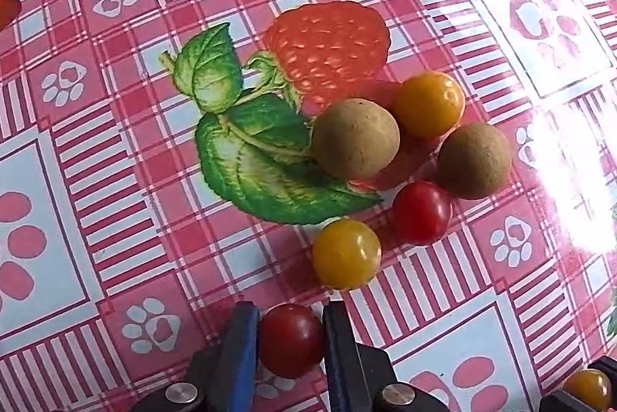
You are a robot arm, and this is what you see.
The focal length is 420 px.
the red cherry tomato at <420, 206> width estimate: 0.7 inches
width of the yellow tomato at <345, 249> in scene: 0.8 inches
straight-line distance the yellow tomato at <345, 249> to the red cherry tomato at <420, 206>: 1.1 inches
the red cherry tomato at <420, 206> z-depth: 4.8 inches
